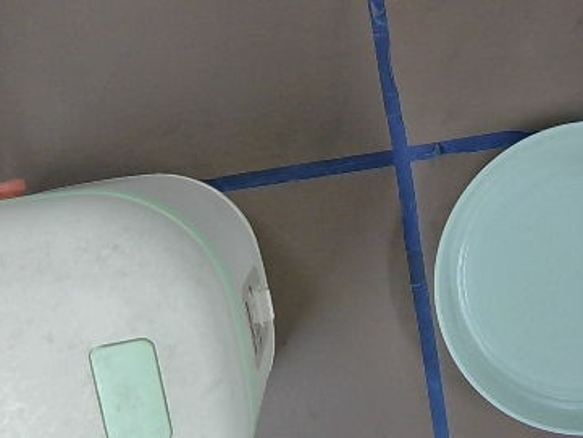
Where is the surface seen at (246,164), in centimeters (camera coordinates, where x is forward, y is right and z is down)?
(48.4, -2.8, -3.5)

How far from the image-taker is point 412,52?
463mm

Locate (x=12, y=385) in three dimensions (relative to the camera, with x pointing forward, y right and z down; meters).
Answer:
(0.319, -0.111, 0.066)

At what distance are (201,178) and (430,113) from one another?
0.499ft

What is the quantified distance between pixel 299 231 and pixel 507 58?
0.174 meters

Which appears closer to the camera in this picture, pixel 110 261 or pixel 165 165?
pixel 110 261

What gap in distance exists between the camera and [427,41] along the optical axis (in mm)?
461

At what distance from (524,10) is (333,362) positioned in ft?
0.851

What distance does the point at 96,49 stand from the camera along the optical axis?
0.483 m

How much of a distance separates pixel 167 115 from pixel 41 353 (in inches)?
8.14

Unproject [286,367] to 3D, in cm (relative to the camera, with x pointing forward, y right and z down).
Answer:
(50.2, -0.3, 9.8)

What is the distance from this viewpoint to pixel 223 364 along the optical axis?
323 millimetres

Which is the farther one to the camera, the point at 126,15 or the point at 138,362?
the point at 126,15

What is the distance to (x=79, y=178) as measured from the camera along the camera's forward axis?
1.626 ft

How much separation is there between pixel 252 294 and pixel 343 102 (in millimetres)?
151

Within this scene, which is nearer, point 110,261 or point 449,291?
point 110,261

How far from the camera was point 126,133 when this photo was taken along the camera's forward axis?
488 mm

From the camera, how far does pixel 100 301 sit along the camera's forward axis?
313mm

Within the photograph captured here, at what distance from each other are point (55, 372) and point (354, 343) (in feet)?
0.737

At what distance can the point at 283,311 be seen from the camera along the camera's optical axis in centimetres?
49.6

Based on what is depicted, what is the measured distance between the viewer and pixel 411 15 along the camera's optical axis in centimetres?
46.0
